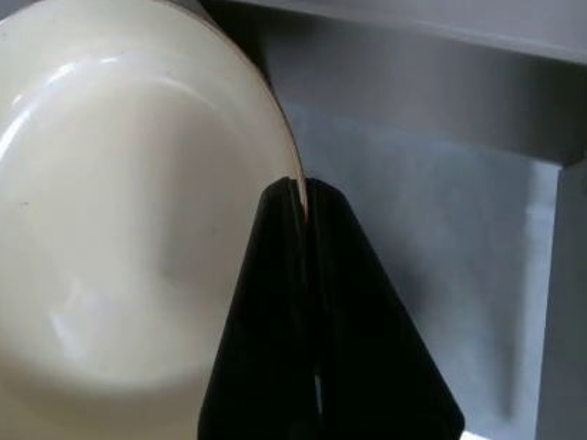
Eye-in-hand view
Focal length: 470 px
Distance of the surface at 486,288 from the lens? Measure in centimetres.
Approximately 69.7 cm.
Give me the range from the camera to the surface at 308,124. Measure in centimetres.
Looks like 75.7 cm.
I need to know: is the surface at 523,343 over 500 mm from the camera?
yes
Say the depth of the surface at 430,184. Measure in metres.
I'd estimate 0.717 m.
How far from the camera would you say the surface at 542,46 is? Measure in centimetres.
32.4 cm, roughly.
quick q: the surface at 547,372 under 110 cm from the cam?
yes
